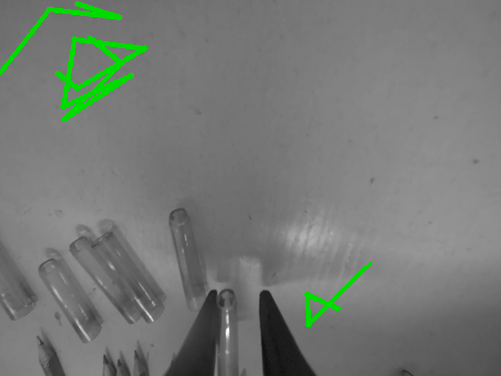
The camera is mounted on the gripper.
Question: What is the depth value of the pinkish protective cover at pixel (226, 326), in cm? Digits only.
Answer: 10.7

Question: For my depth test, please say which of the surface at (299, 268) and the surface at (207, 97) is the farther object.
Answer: surface at (299, 268)

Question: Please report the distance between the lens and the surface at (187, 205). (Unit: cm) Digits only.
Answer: 8.9

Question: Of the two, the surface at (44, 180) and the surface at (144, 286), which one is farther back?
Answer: surface at (144, 286)

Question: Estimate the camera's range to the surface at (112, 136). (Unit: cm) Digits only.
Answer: 7.8

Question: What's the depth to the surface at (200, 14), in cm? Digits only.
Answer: 6.4

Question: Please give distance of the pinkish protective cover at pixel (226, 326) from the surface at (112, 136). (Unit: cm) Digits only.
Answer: 9.9

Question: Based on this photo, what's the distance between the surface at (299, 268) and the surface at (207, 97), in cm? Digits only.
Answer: 8.0

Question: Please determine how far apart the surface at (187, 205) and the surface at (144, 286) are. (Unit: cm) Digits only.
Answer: 5.1

